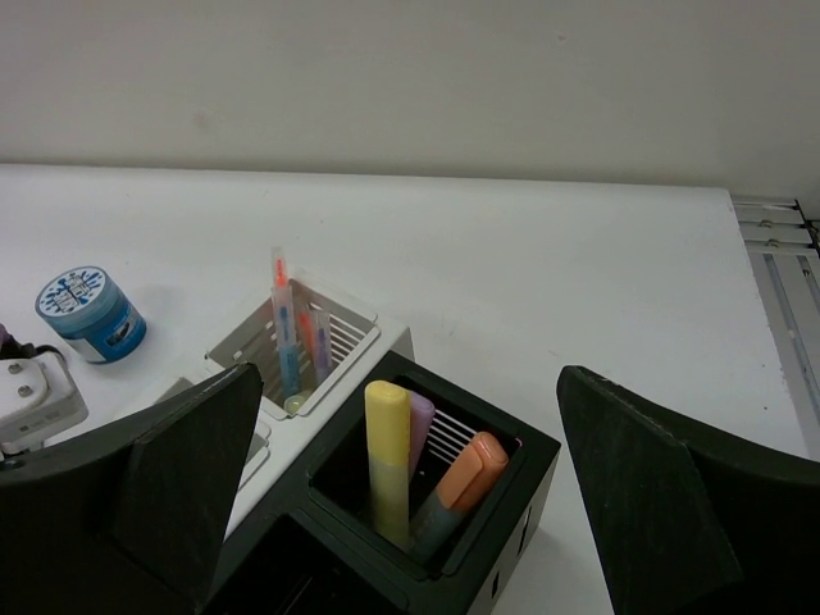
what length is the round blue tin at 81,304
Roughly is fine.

Approx. 0.09 metres

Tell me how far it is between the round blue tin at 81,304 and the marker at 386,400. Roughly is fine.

Approx. 0.33 metres

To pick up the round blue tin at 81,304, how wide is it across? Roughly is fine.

Approx. 0.06 metres

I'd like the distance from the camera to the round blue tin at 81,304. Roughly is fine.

Approx. 0.43 metres

